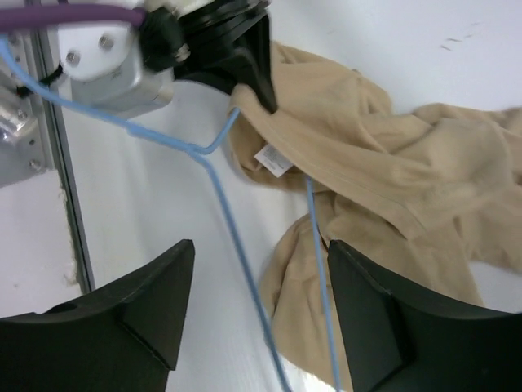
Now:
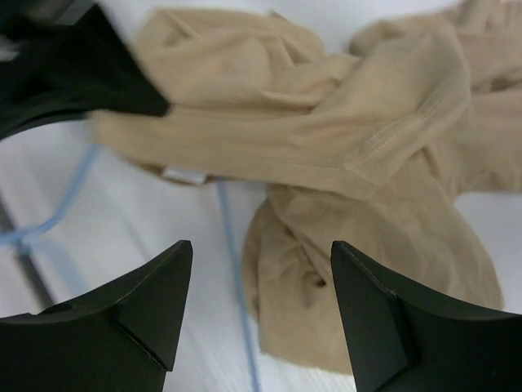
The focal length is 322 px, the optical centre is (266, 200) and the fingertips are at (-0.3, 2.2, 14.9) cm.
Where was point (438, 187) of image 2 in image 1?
[460, 243]
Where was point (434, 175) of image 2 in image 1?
[458, 233]
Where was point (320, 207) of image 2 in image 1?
[358, 231]
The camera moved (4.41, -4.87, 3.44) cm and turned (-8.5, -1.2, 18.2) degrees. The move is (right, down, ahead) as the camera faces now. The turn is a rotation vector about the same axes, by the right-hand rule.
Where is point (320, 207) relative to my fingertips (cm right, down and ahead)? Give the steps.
In image 1: (358, 231)
Lens distortion: small
Corrected for the turn = (358, 231) rotated by (8.5, 1.2, -18.2) degrees = (363, 152)
Parallax in y = 152 - 207 = -55 px
Pixels from centre = 152 - 200 = -48 px
Depth = (focal length * move down - pixels from centre * move ahead) / parallax = (322 * (-4.87) - (-48) * 3.44) / (-55) = (-1568.14 - (-165.12)) / (-55) = -1403.02 / (-55) = 25.5 cm
Right of the camera = (x - centre x) * depth / focal length = (320 - 266) * 25.5 / 322 = 4.3 cm
Down from the camera = (y - centre y) * depth / focal length = (207 - 200) * 25.5 / 322 = 0.6 cm
From the fingertips = (right, down, depth) - fingertips = (4.3, 0.6, 25.5) - (-0.3, 2.2, 14.9) = (4.6, -1.6, 10.6) cm
Between the fingers? no
